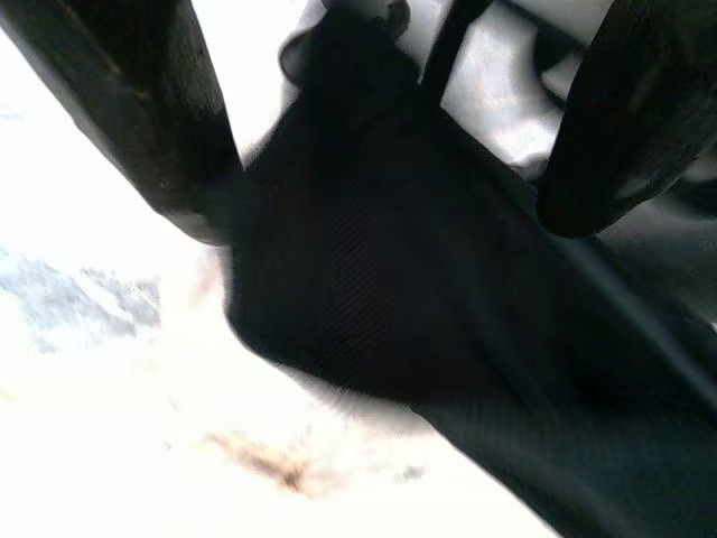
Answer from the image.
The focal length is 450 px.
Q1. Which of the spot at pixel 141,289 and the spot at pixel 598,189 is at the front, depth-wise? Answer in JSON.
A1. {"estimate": "spot at pixel 598,189"}

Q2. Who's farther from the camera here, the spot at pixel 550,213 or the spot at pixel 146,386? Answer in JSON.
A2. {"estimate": "spot at pixel 146,386"}

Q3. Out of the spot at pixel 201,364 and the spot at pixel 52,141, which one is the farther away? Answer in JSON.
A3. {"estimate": "spot at pixel 201,364"}

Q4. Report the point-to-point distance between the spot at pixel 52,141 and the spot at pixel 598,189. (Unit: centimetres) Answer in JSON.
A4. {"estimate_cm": 71.7}

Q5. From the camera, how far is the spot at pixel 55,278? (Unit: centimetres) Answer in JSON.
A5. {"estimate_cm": 63.8}

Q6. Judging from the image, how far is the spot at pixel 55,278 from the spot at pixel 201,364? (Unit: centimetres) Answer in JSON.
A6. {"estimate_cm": 24.1}

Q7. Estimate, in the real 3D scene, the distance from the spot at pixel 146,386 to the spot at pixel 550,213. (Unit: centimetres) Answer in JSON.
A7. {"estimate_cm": 73.3}

